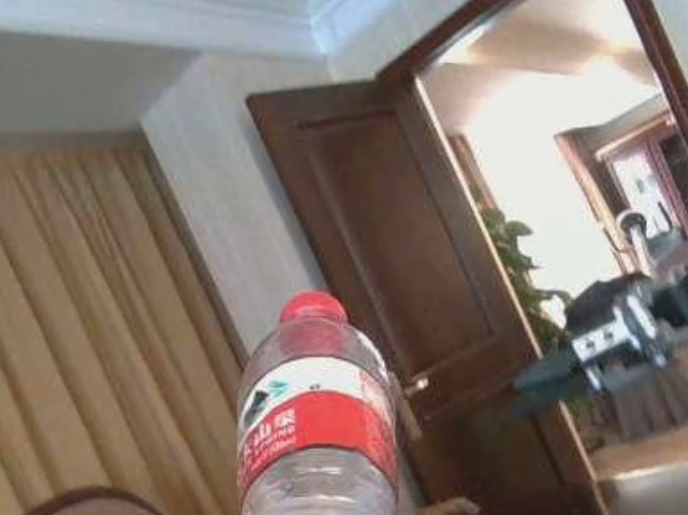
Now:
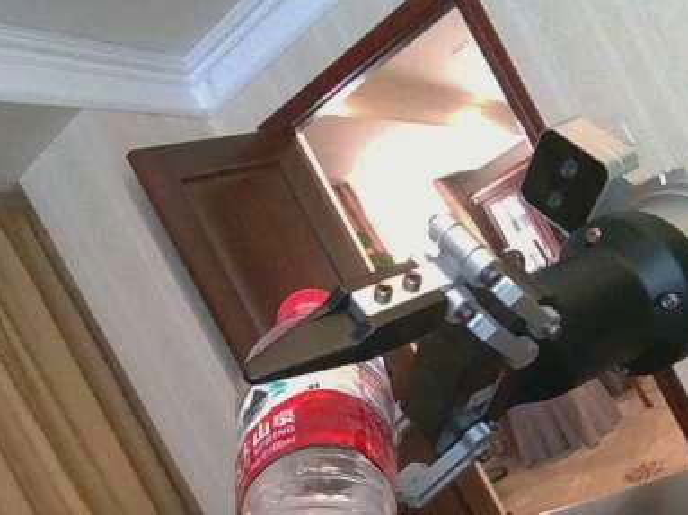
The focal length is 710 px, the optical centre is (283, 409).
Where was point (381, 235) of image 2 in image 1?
[493, 191]
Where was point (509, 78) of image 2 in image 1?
[649, 26]
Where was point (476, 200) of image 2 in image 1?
[600, 157]
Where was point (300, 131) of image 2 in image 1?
[419, 79]
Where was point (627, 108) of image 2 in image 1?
out of view
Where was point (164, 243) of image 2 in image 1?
[276, 188]
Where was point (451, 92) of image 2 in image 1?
[584, 39]
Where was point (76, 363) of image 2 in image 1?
[182, 302]
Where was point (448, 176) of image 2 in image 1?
[571, 131]
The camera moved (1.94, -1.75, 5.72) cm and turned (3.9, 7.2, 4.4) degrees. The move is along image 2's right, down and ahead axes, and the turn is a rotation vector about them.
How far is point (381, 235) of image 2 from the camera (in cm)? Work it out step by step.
In image 1: (493, 191)
Lens distortion: small
Corrected for the turn = (493, 191) rotated by (-3.9, -7.2, -4.4) degrees = (382, 237)
Disparity in y = 237 - 235 = 2 px, too small to triangulate
Estimated depth ≈ 279.6 cm
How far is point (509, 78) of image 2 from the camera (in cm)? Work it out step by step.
In image 1: (649, 26)
Lens distortion: small
Corrected for the turn = (649, 26) rotated by (-3.9, -7.2, -4.4) degrees = (507, 82)
Disparity in y = 82 - 78 = 4 px, too small to triangulate
Estimated depth ≈ 231.8 cm
